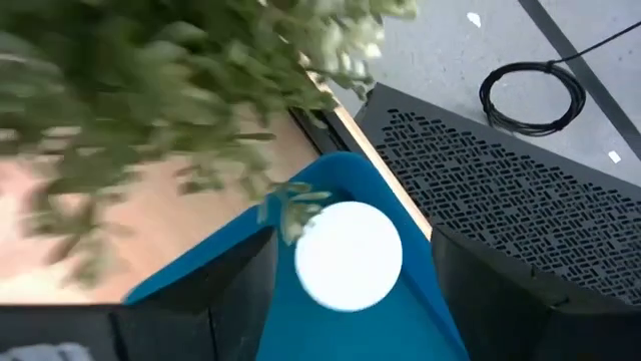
**Question:** Looking at this photo, what's the depth of the spot at pixel column 325, row 126?
**Answer:** About 19.7 centimeters.

**Question:** Is distance camera to the spot at pixel column 515, row 267 smaller than 3 centimeters? (Y/N)
**Answer:** N.

**Question:** How much deeper does the spot at pixel column 535, row 91 sit in the image than the spot at pixel column 55, row 264?
**Answer:** About 94.6 centimeters.

**Question:** What is the distance between the spot at pixel column 493, row 262 and the spot at pixel column 55, row 264, measured point to point?
**Answer:** About 22.5 centimeters.

**Question:** I'd like the distance from the camera to the spot at pixel column 493, row 262.
**Answer:** About 7.6 centimeters.

**Question:** What is the distance between the spot at pixel column 236, row 78 and the spot at pixel column 325, row 126, measured point to point?
**Answer:** About 10.6 centimeters.

**Question:** Which is nearest the camera out of the spot at pixel column 236, row 78 and the spot at pixel column 357, row 135?
**Answer:** The spot at pixel column 236, row 78.

